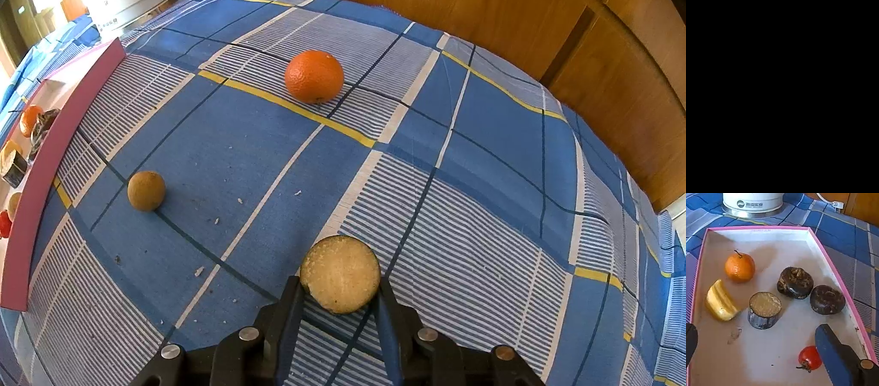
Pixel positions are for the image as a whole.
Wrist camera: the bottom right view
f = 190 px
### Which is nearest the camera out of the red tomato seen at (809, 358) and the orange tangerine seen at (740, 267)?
red tomato

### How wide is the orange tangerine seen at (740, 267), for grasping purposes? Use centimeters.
4.1

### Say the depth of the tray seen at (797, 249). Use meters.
0.313

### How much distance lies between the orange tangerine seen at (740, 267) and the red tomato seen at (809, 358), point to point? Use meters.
0.138

